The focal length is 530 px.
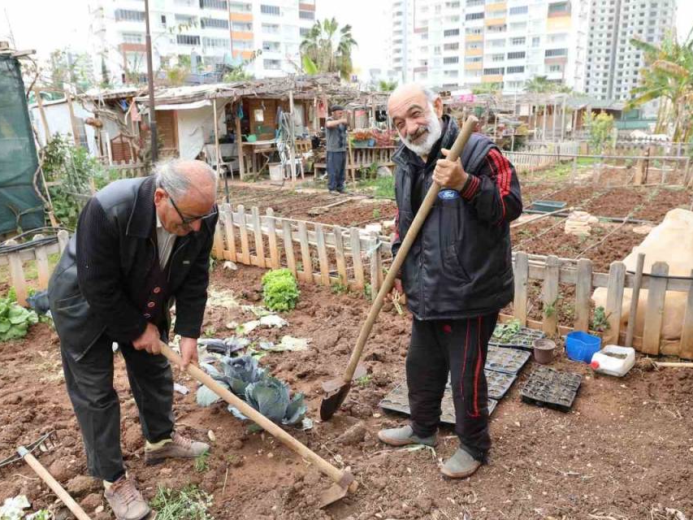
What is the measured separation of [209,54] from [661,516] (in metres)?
70.2

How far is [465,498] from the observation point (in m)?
2.55

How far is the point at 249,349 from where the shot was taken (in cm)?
434

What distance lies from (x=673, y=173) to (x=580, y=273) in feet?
40.6

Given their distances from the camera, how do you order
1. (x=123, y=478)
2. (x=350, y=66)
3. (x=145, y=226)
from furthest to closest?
(x=350, y=66) > (x=123, y=478) > (x=145, y=226)

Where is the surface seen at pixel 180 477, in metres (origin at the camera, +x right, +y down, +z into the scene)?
(-0.87, 1.15, 2.78)

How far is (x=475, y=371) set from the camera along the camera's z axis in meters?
2.53

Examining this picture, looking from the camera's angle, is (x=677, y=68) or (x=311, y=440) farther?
(x=677, y=68)

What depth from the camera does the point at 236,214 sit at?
6172mm

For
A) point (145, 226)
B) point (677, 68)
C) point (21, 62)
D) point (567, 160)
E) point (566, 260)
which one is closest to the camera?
point (145, 226)

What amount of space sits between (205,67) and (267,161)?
30145 millimetres

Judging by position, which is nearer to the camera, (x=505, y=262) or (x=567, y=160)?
(x=505, y=262)

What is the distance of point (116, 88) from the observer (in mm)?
18409

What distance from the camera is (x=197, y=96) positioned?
14.4m

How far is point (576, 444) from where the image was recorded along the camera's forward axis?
116 inches

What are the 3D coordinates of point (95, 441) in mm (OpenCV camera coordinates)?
(-1193, 862, 2503)

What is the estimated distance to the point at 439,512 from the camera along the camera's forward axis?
8.11 feet

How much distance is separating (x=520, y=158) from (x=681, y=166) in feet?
14.2

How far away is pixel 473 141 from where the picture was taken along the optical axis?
239 centimetres

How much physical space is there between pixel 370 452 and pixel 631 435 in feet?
4.90

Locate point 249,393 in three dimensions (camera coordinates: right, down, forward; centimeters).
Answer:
(-56, 77, 303)

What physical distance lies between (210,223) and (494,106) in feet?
75.2

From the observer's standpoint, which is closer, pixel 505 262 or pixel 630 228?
pixel 505 262
